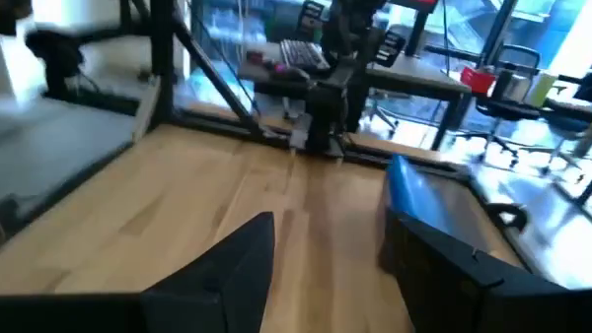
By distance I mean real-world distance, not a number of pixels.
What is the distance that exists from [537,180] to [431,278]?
374.6 cm

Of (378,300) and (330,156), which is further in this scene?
(330,156)

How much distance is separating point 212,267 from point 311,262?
15.89 inches

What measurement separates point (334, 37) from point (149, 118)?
42.7 centimetres

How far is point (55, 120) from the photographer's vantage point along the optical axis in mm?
662

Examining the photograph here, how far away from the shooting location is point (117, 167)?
563 millimetres

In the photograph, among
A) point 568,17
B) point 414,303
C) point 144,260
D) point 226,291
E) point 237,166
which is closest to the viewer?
point 226,291

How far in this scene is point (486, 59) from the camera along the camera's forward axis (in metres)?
3.089

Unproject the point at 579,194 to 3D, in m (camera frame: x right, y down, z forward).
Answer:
(2.506, 0.247, 2.744)

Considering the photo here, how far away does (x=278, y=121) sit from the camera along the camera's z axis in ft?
2.833

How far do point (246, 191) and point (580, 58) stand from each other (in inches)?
150.98

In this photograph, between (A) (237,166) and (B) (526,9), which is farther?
(B) (526,9)

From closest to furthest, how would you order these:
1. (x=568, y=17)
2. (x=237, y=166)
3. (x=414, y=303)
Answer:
(x=414, y=303), (x=237, y=166), (x=568, y=17)

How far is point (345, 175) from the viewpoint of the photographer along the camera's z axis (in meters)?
0.685

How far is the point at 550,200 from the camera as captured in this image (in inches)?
106.41

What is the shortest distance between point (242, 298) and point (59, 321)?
1.54 inches

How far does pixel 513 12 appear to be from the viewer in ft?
9.629

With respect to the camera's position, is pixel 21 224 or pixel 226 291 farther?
pixel 21 224

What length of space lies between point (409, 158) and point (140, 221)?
0.637 meters

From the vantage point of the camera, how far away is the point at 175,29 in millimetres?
648

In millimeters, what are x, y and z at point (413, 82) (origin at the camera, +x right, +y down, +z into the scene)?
(390, -280, 1049)

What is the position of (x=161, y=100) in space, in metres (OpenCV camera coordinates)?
(-0.297, -0.145, 0.708)

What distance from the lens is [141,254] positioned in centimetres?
41.0
